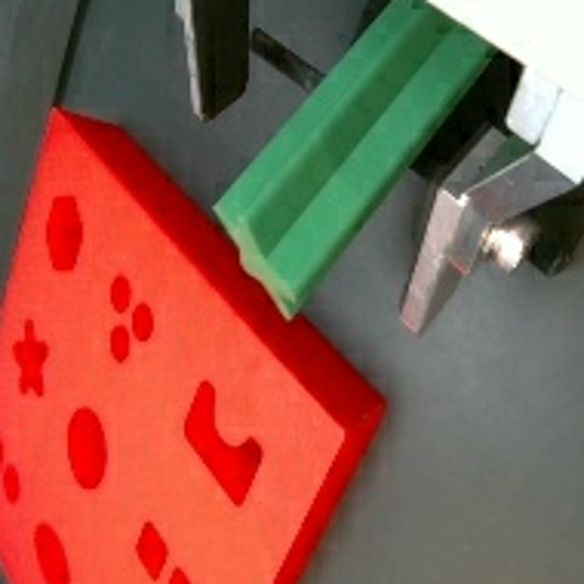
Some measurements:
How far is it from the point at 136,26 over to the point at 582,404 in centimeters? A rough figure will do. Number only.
30
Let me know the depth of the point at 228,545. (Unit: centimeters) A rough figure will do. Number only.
22
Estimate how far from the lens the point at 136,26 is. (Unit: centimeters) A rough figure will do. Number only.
31
